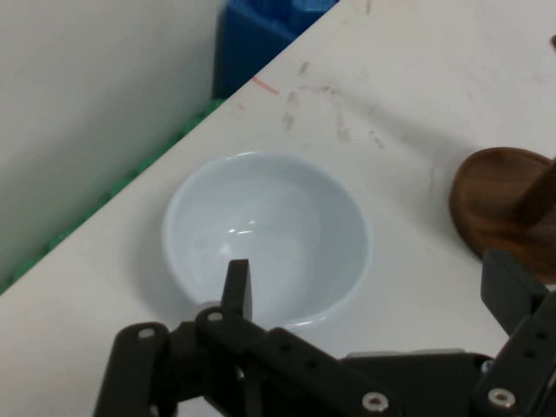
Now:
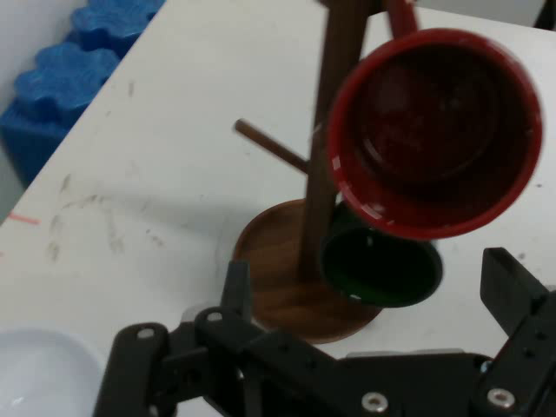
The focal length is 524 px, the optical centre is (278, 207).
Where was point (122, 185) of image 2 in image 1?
[353, 86]
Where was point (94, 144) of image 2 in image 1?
[331, 44]
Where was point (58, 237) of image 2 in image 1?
[293, 111]
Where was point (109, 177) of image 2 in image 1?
[341, 76]
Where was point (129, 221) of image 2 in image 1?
[355, 119]
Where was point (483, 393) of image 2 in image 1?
on the gripper
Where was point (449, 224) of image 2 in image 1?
out of view
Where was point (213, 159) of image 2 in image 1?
[437, 91]
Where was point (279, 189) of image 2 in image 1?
[497, 137]
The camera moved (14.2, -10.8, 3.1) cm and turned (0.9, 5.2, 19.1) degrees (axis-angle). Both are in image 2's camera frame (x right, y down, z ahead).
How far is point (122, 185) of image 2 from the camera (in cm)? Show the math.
In image 1: (353, 86)
Lens distortion: small
With the camera's turn undone = (353, 86) rotated by (-0.9, -5.2, -19.1) degrees = (264, 85)
Parallax in x = 264 − 122 = 142 px
Pixels from centre = 264 − 278 = -14 px
Depth = (focal length × move right − pixels from centre × move ahead) ÷ parallax = (524 × 14.2 − (-14) × 3.1) ÷ 142 = (7440.8 − (-43.4)) ÷ 142 = 7484.2 ÷ 142 = 52.7 cm
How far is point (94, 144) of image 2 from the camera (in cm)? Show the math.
In image 1: (331, 44)
Lens distortion: small
With the camera's turn undone = (331, 44) rotated by (-0.9, -5.2, -19.1) degrees = (229, 52)
Parallax in x = 229 − 94 = 135 px
Pixels from centre = 229 − 278 = -49 px
Depth = (focal length × move right − pixels from centre × move ahead) ÷ parallax = (524 × 14.2 − (-49) × 3.1) ÷ 135 = (7440.8 − (-151.9)) ÷ 135 = 7592.7 ÷ 135 = 56.2 cm
